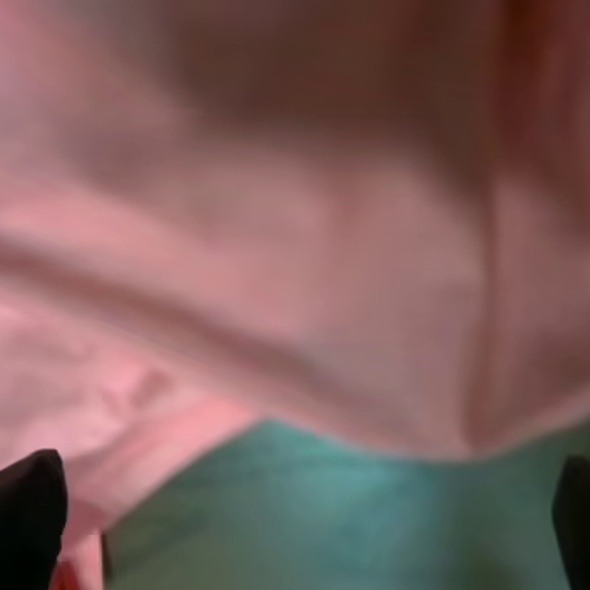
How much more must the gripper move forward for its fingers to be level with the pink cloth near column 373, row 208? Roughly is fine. 7 cm.
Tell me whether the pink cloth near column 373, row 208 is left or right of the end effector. Right.
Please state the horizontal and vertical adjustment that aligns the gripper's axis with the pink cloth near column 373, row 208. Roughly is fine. 2 cm right and 3 cm up.
